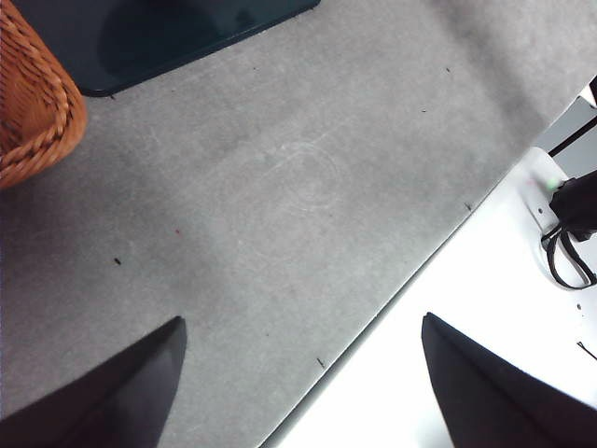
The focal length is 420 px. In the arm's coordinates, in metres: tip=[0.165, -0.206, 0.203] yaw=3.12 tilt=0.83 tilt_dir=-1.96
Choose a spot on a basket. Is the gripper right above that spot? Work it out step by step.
Basket: pixel (42, 106)
Spot straight below the gripper: (208, 371)
Gap right in the picture ≈ -0.114 m
Gap up in the picture ≈ 0.136 m
Picture right, in the arm's axes = (cos(yaw), sin(yaw)) = (cos(3.12), sin(3.12)) = (-1.000, 0.022)
Picture up, in the arm's axes = (-sin(yaw), cos(yaw)) = (-0.022, -1.000)
Move = gap right * picture right + gap up * picture up = -0.114 * (-1.000, 0.022) + 0.136 * (-0.022, -1.000) = (0.111, -0.139) m
New position = tip + move = (0.165, -0.206) + (0.111, -0.139) = (0.276, -0.345) m
Distance to move = sqrt(0.111^2 + (-0.139)^2) = 0.178 m
Lined up (within 0.02 m)? 0.178 >= 0.02, so no
